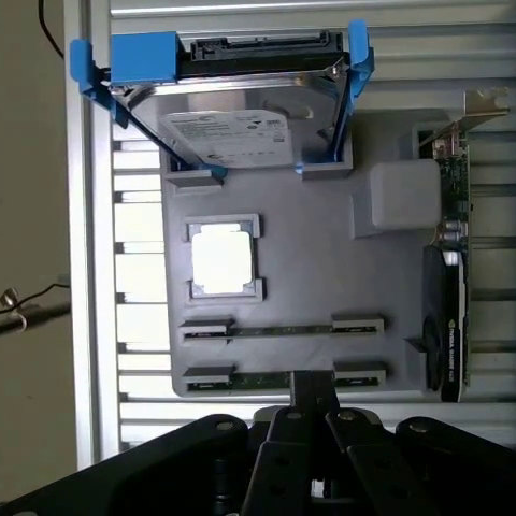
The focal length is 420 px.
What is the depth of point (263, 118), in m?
0.207
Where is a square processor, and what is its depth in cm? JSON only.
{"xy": [223, 259], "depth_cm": 30.5}
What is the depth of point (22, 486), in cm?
122.6
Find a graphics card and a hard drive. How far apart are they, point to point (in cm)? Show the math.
Graphics card: pixel (450, 312), depth ~ 24.1 cm
Hard drive: pixel (231, 119), depth ~ 20.6 cm
Gap in the image plane ~ 15.6 cm
Depth gap = 24.1 - 20.6 = 3.5 cm
Total distance = sqrt(gap in the image plane**2 + depth gap**2) = sqrt(15.6**2 + 3.5**2) = 16.0 cm
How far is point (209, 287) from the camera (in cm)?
30.7
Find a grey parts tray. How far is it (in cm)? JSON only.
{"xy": [290, 238], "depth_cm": 31.5}
